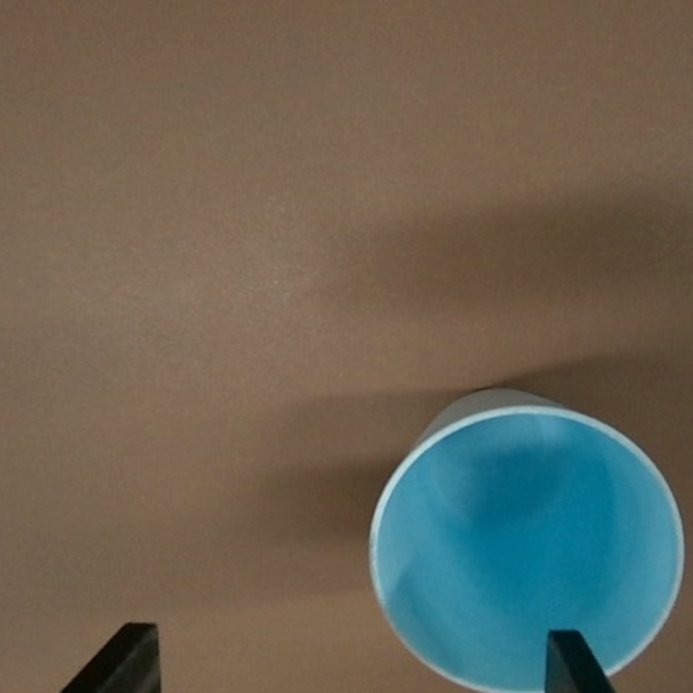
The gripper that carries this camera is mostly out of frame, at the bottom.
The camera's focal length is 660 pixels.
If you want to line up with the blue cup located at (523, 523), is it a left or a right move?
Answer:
right
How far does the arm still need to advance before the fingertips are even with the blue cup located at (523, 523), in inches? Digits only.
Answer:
3.1
